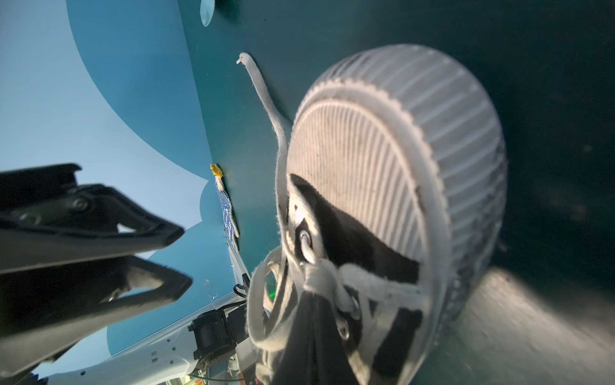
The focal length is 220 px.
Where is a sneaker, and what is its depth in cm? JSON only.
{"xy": [391, 169], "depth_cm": 5.7}
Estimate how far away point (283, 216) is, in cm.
12.9
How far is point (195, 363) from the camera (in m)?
0.388
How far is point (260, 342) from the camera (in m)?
0.110
